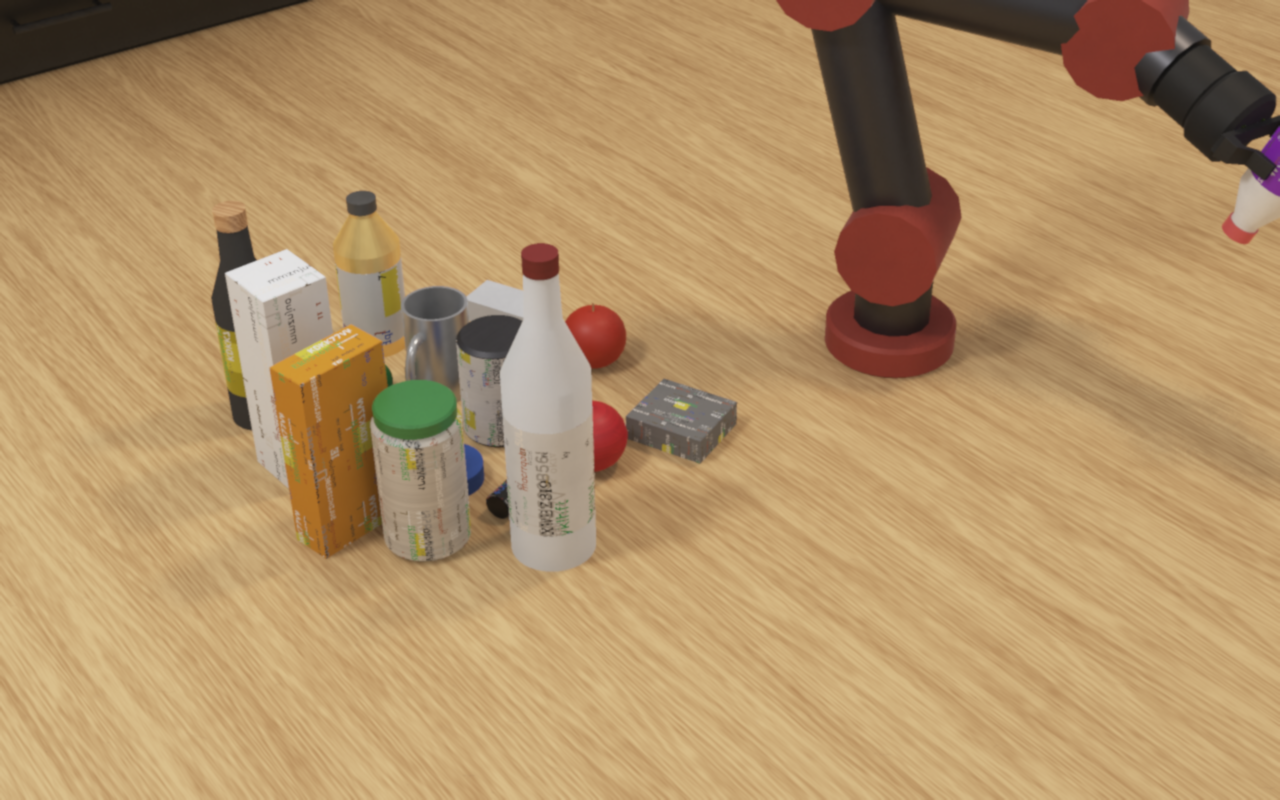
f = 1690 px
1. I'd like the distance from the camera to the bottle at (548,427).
1.4 m.
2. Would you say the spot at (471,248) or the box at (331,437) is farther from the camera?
The spot at (471,248).
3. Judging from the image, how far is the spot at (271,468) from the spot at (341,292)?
0.2 m.
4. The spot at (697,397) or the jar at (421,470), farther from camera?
The spot at (697,397).
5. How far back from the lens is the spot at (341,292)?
1.7 m.
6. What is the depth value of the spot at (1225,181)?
2.1 m.
